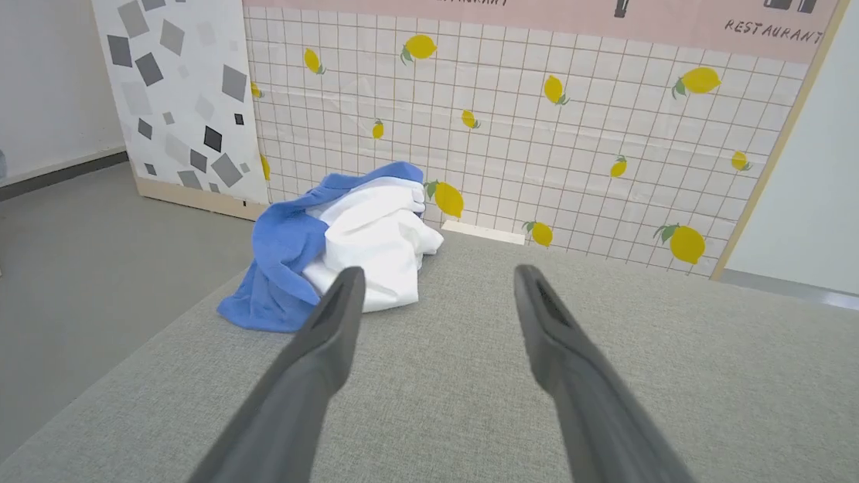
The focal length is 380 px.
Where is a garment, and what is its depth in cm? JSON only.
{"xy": [380, 239], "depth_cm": 32.8}
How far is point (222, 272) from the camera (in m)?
1.027
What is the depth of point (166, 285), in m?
0.963
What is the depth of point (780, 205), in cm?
92.9
